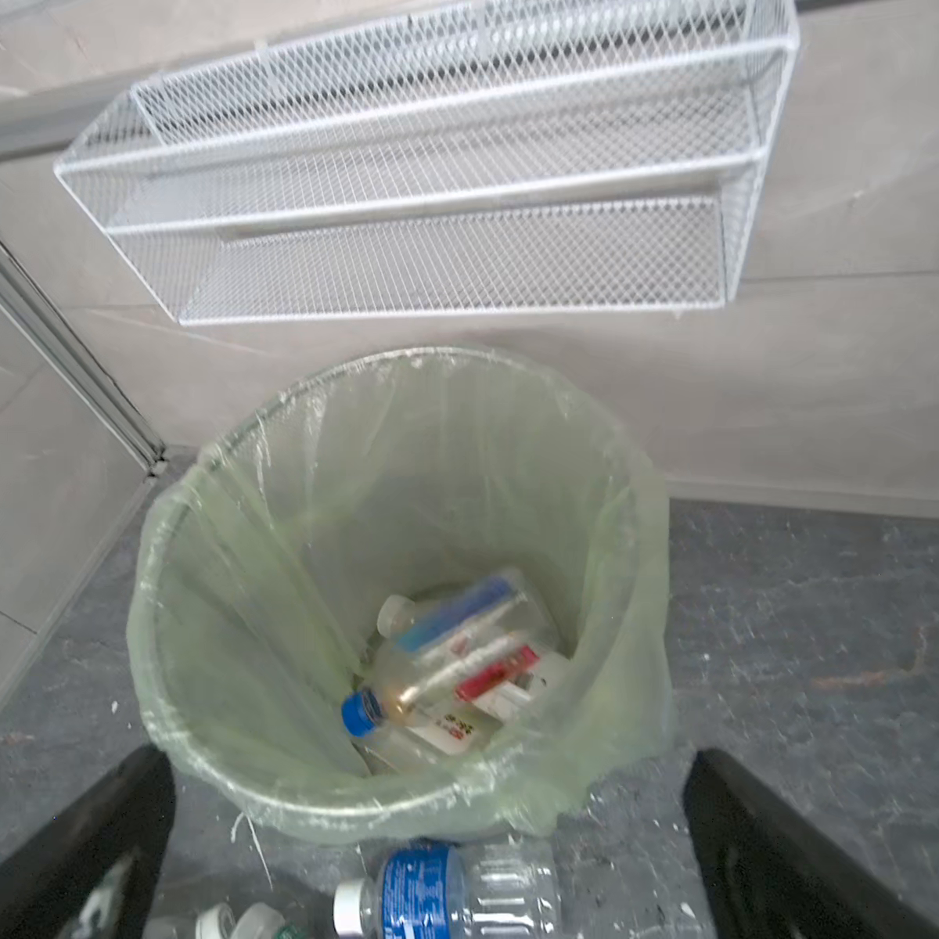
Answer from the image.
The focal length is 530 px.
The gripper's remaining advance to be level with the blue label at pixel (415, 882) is 142mm.
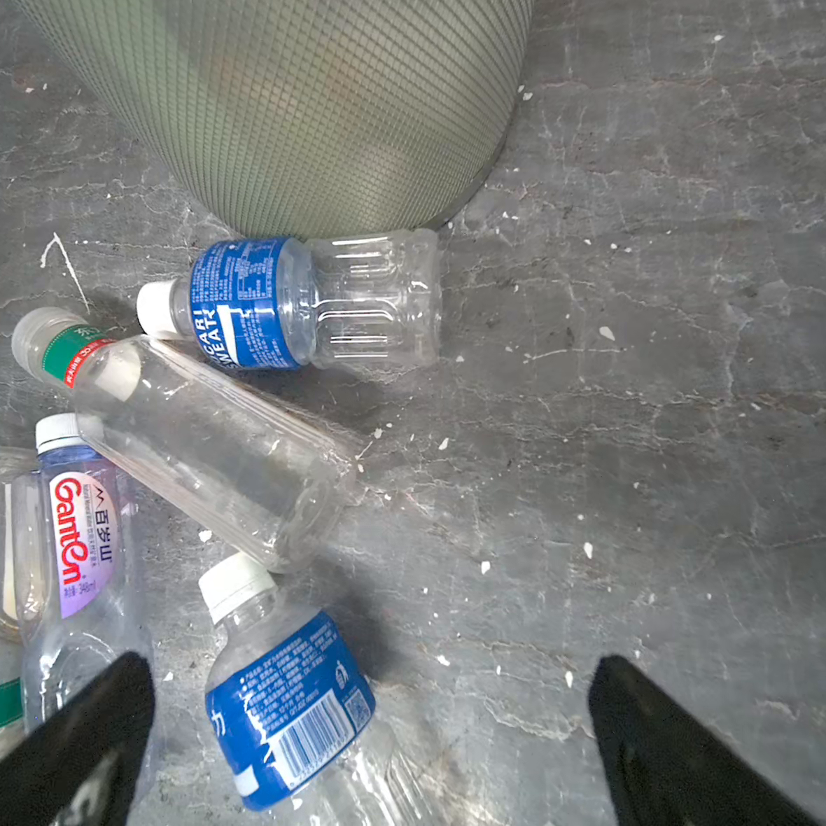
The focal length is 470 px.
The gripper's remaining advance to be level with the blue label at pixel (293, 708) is 54mm.
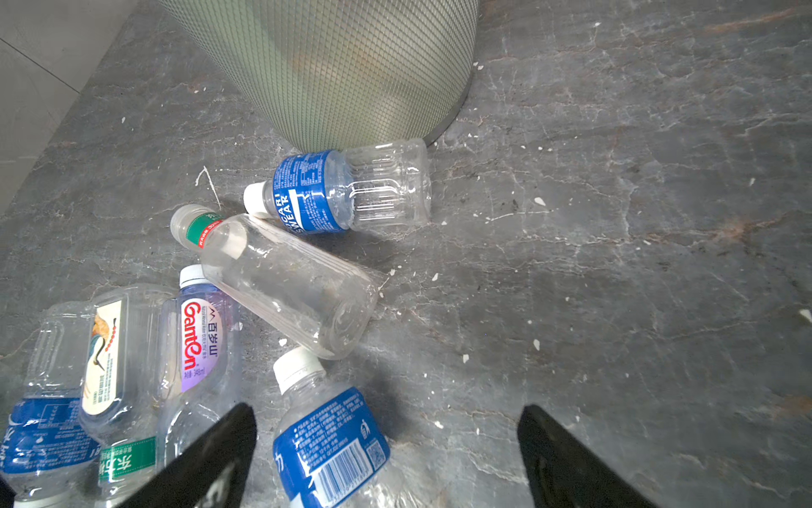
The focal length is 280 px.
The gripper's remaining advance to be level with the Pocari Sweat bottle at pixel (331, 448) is 36mm.
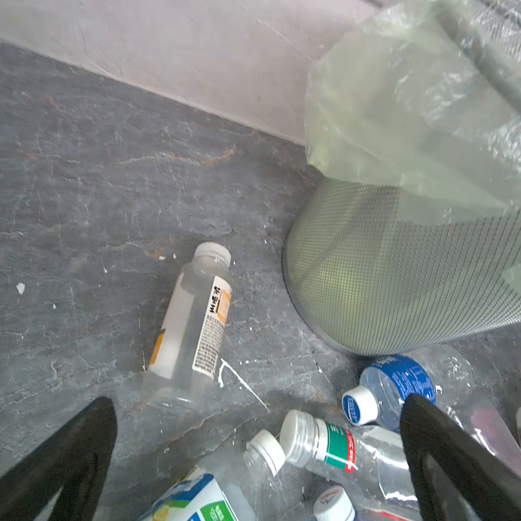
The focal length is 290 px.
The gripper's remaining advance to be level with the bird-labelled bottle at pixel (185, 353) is 120mm.
